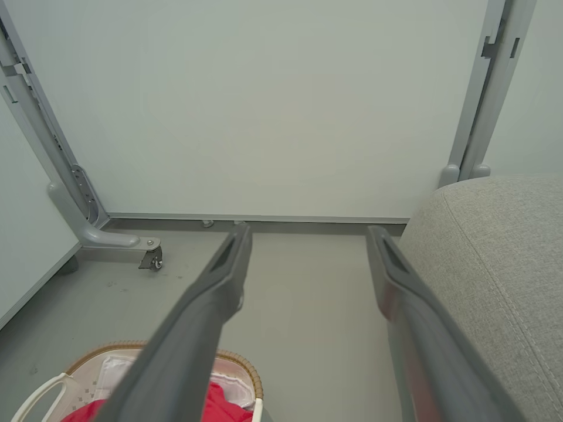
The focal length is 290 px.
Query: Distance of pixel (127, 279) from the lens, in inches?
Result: ~29.9 inches
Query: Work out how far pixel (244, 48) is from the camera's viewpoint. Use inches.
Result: ~22.5 inches
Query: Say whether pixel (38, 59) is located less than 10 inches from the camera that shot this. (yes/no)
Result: no
